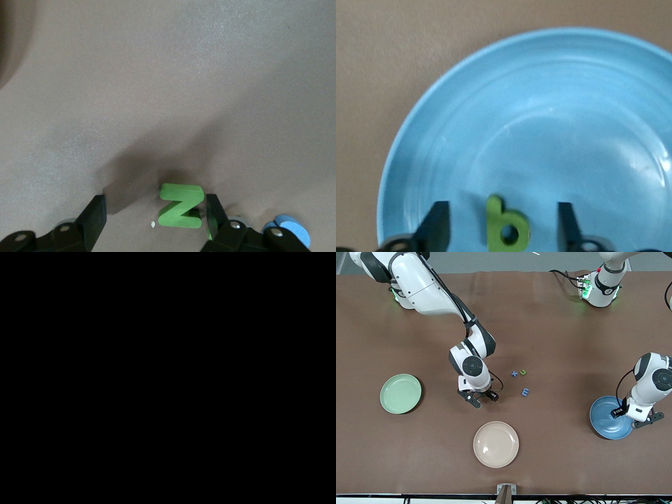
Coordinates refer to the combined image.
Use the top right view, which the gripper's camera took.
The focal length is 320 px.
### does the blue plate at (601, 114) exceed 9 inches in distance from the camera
No

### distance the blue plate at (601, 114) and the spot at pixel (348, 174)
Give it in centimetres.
They're about 15.4 centimetres apart.

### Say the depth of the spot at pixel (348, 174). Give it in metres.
It's about 0.199 metres away.

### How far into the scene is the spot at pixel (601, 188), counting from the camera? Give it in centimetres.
I'd estimate 18.2 centimetres.

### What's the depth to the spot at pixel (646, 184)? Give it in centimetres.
Roughly 18.0 centimetres.

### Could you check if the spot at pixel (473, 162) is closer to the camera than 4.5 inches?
No

